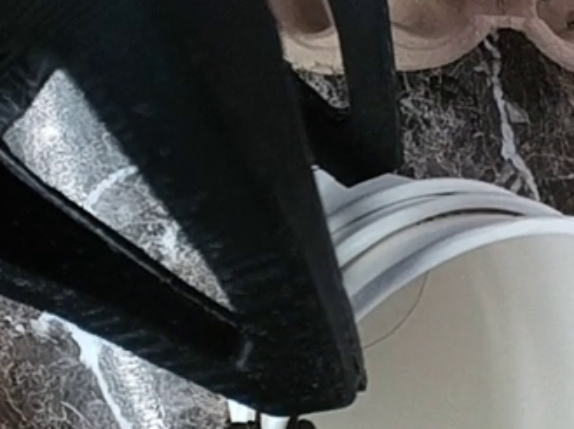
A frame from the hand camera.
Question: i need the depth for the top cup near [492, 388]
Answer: The camera is 15 cm from the top cup near [492, 388].

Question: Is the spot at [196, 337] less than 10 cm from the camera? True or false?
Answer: True

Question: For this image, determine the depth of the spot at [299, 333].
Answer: 7 cm, roughly.

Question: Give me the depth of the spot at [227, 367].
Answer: Around 8 cm.

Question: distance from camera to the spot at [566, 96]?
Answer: The camera is 25 cm from the spot at [566, 96].

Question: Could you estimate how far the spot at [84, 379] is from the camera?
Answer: The depth is 27 cm.

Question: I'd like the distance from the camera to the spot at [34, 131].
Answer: Approximately 27 cm.

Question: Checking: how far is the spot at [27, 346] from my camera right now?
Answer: I'd estimate 28 cm.

